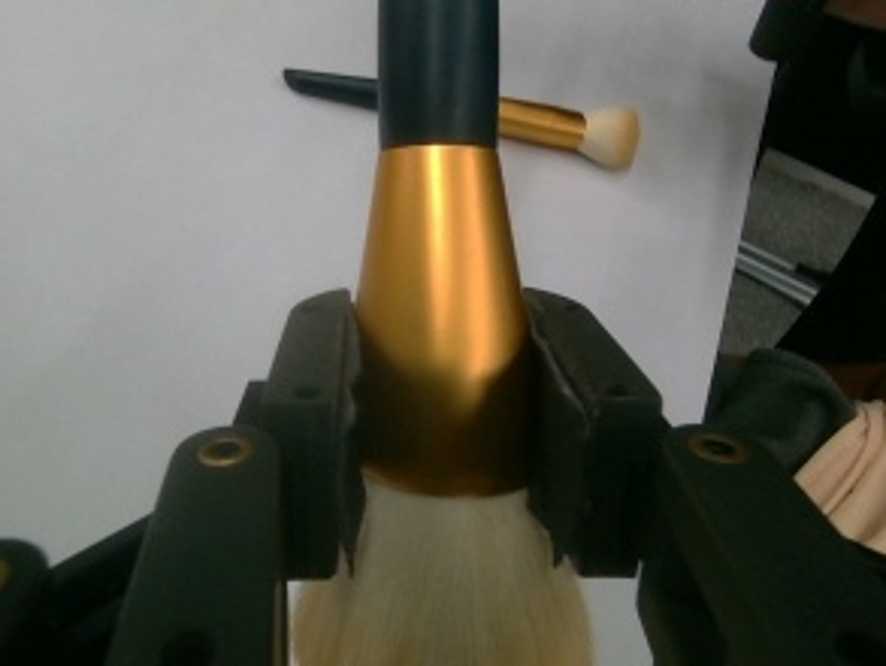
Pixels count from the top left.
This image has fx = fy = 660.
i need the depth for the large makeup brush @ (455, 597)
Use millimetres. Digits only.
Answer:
78
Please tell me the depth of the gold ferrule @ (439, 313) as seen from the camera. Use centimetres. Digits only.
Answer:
7.8
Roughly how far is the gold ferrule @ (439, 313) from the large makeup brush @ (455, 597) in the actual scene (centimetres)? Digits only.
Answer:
3.4
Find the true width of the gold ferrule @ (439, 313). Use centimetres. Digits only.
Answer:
2.0
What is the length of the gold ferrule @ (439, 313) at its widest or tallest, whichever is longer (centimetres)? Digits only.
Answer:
4.2
